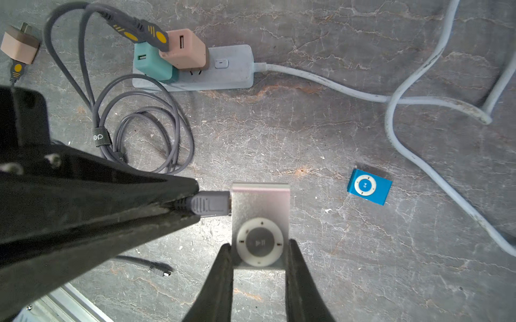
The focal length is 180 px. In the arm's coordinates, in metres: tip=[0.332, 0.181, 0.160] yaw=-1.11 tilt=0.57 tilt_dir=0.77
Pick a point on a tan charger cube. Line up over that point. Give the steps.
Tan charger cube: at (184, 50)
Spot straight below the gripper: (255, 258)
Offset right in the image ≈ -0.090 m
Offset up in the image ≈ 0.162 m
Image right, in the arm's axes = (cos(yaw), sin(yaw)) = (cos(-1.11), sin(-1.11)) = (0.445, -0.896)
Image up, in the arm's axes = (-sin(yaw), cos(yaw)) = (0.896, 0.445)
Move = offset right × image right + offset up × image up = -0.090 × (0.445, -0.896) + 0.162 × (0.896, 0.445) = (0.105, 0.153) m
Goal = tip + move = (0.332, 0.181) + (0.105, 0.153) = (0.437, 0.334) m
Distance to move = √(0.105² + 0.153²) = 0.186 m
Lined up before moving (within 0.02 m)? 0.186 ≥ 0.02, so no
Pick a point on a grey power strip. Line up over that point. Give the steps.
Grey power strip: at (232, 69)
Spot straight below the gripper: (255, 258)
Offset right in the image ≈ -0.052 m
Offset up in the image ≈ 0.162 m
Image right, in the arm's axes = (cos(yaw), sin(yaw)) = (cos(-1.11), sin(-1.11)) = (0.445, -0.896)
Image up, in the arm's axes = (-sin(yaw), cos(yaw)) = (0.896, 0.445)
Move = offset right × image right + offset up × image up = -0.052 × (0.445, -0.896) + 0.162 × (0.896, 0.445) = (0.122, 0.119) m
Goal = tip + move = (0.332, 0.181) + (0.122, 0.119) = (0.454, 0.300) m
Distance to move = √(0.122² + 0.119²) = 0.170 m
Lined up before moving (within 0.02 m)? 0.170 ≥ 0.02, so no
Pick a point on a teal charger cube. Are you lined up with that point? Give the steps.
Teal charger cube: at (150, 64)
Spot straight below the gripper: (255, 258)
Offset right in the image ≈ -0.132 m
Offset up in the image ≈ 0.153 m
Image right, in the arm's axes = (cos(yaw), sin(yaw)) = (cos(-1.11), sin(-1.11)) = (0.445, -0.896)
Image up, in the arm's axes = (-sin(yaw), cos(yaw)) = (0.896, 0.445)
Move = offset right × image right + offset up × image up = -0.132 × (0.445, -0.896) + 0.153 × (0.896, 0.445) = (0.078, 0.186) m
Goal = tip + move = (0.332, 0.181) + (0.078, 0.186) = (0.410, 0.367) m
Distance to move = √(0.078² + 0.186²) = 0.202 m
Lined up (within 0.02 m)? 0.202 ≥ 0.02, so no
